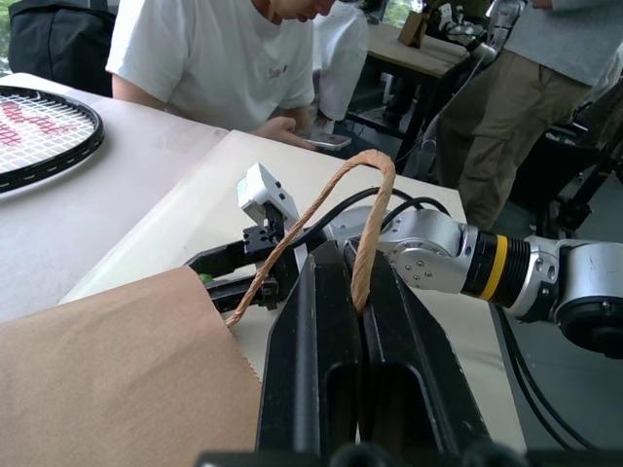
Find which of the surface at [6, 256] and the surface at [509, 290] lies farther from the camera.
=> surface at [6, 256]
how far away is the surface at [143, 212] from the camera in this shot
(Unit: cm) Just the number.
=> 42.0
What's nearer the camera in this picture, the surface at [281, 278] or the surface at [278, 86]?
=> surface at [281, 278]
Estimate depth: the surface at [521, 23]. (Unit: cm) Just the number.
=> 110.2
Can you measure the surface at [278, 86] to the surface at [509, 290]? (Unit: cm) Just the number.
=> 72.4
